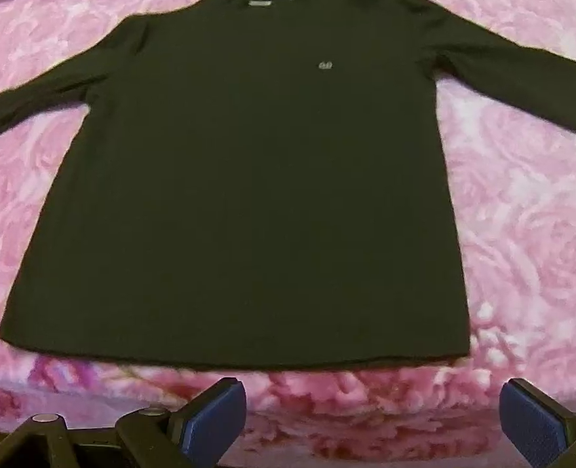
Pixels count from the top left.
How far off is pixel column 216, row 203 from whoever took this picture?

about 52.9 cm

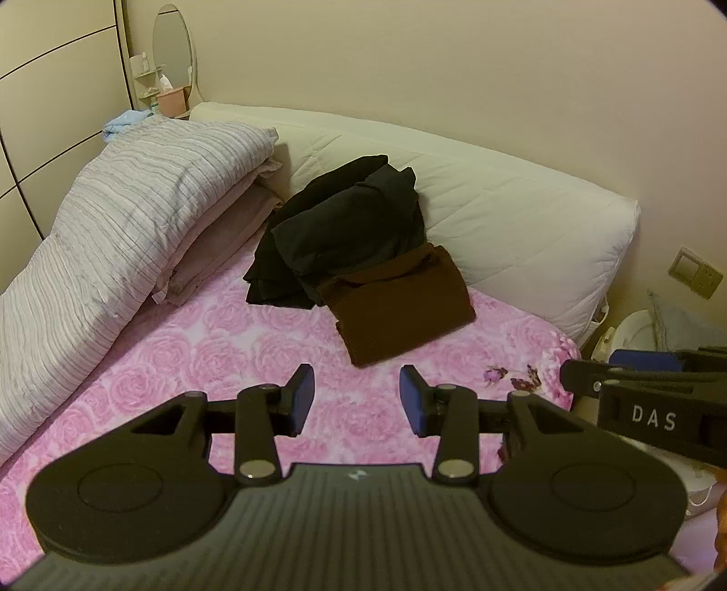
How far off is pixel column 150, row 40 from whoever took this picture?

about 114.7 cm

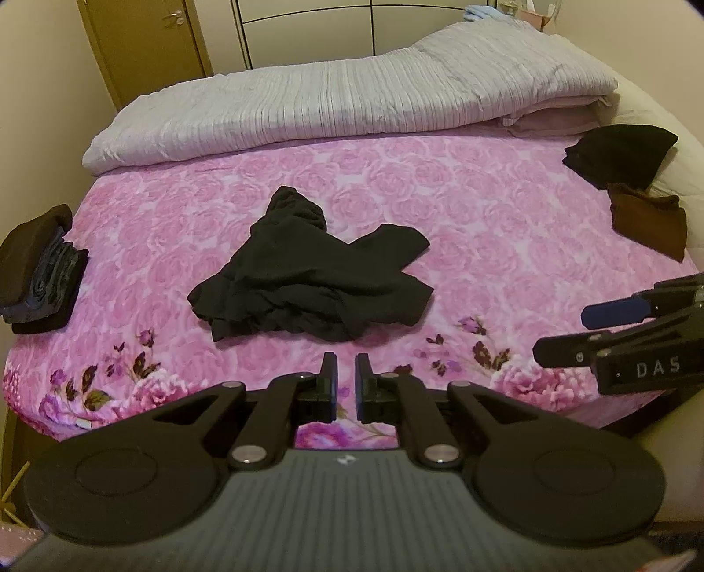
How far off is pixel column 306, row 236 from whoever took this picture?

about 63.4 cm

